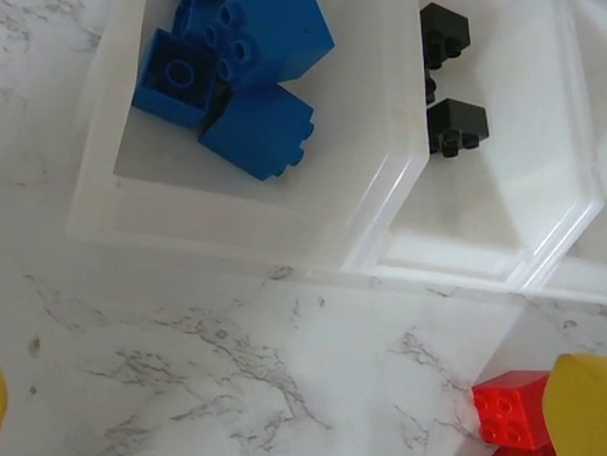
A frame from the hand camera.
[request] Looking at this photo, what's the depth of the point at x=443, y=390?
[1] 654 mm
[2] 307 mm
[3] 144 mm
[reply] 2
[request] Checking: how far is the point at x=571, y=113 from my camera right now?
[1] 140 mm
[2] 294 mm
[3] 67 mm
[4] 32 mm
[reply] 2
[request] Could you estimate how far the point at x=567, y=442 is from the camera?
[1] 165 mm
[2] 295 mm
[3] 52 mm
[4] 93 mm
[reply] 4
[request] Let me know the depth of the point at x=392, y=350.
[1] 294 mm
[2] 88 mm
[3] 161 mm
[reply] 1
